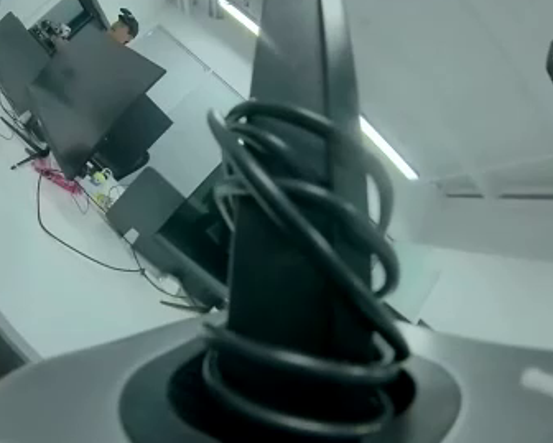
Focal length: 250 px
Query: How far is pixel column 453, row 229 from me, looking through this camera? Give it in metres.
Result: 3.355 metres.
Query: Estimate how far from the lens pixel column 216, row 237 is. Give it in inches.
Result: 29.8 inches.
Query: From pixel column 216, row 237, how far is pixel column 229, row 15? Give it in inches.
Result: 162.2 inches.
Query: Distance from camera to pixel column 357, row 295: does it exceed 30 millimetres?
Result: Yes.
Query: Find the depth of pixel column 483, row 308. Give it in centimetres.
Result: 231.3 centimetres.
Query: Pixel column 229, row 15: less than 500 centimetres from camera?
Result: Yes.
